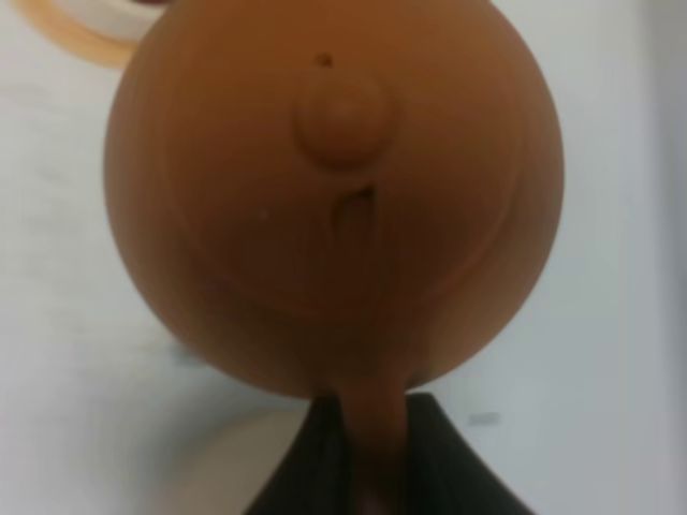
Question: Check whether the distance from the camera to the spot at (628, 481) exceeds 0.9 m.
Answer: no

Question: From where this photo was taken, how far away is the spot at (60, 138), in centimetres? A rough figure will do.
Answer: Maybe 22 cm.

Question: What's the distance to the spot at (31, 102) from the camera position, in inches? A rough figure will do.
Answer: About 8 in from the camera.

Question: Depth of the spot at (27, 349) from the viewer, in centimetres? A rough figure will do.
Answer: I'd estimate 22 cm.

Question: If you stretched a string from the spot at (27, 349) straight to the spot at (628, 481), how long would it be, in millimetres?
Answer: Best guess: 386 mm.

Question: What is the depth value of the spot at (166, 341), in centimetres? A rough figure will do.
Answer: 25 cm or so.

